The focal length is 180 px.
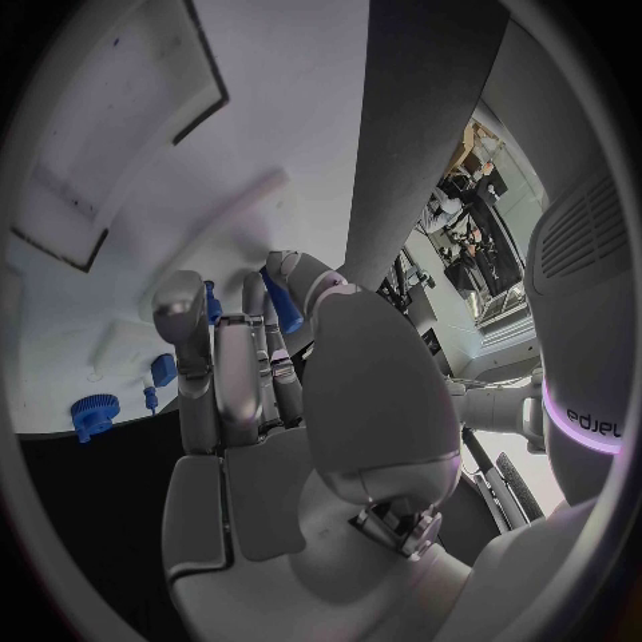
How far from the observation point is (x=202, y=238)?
0.08 metres

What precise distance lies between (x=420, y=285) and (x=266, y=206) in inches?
65.09

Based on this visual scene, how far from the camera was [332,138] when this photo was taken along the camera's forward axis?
7.7 centimetres

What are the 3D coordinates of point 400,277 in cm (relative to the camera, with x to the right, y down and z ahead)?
(36.3, -15.1, 72.3)

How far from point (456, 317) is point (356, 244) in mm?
3389

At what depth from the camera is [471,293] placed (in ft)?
7.86

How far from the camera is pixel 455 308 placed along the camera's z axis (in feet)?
8.55

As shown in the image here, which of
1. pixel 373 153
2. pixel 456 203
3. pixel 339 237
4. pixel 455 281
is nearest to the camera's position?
pixel 373 153

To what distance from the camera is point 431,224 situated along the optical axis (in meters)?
2.02

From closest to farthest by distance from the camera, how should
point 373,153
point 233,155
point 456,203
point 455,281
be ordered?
1. point 233,155
2. point 373,153
3. point 456,203
4. point 455,281

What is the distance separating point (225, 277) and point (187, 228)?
0.04 m

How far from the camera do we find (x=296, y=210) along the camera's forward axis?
0.10m

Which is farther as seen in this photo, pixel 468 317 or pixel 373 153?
pixel 468 317

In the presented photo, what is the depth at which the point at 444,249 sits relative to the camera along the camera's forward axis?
8.405ft

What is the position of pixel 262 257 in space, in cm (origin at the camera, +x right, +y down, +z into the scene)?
(-3.7, -3.5, 11.7)

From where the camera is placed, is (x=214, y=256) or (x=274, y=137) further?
(x=214, y=256)

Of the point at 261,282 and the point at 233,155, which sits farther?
the point at 261,282

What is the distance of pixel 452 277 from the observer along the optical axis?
2540 mm

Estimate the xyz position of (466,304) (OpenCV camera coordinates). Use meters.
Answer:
(2.661, -0.235, 2.552)

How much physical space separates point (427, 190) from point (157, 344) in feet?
1.12

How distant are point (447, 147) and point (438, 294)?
10.537ft

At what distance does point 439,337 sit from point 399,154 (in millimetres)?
3312

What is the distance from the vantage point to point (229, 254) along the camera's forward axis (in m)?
0.10
